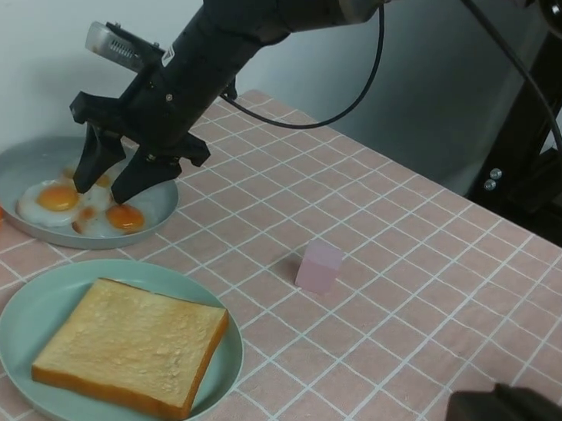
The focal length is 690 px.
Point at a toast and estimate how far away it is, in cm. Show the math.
Pixel: (128, 353)
Opposite edges: (63, 324), (206, 367)
Span in pixels = √((206 - 63)² + (367 - 324)²) = 149 px
Actual span ≈ 11.7 cm
Distance from the camera = focal length · actual span / span in pixels = 690 · 11.7 / 149 = 54.2 cm
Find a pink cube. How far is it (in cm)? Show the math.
Pixel: (322, 256)
Opposite edges: (311, 292), (327, 244)
Span in pixels = √((327 - 311)² + (292 - 244)²) = 51 px
Actual span ≈ 5.1 cm
Distance from the camera = focal length · actual span / span in pixels = 690 · 5.1 / 51 = 69.0 cm
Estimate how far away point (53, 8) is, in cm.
67.4
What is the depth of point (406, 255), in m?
0.794
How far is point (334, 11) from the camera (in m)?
0.483
